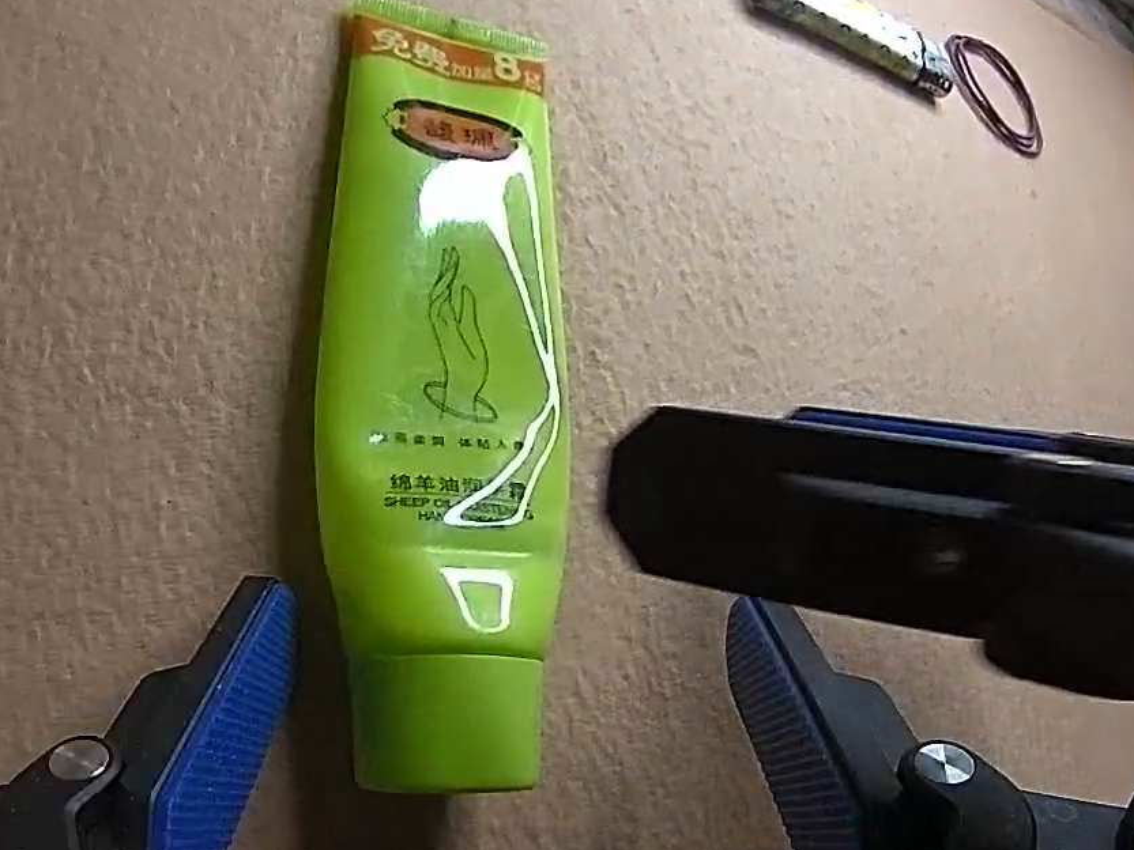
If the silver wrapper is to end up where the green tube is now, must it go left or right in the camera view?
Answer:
left
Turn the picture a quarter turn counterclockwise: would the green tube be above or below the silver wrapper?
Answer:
below
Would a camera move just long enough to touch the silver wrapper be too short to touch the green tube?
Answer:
no
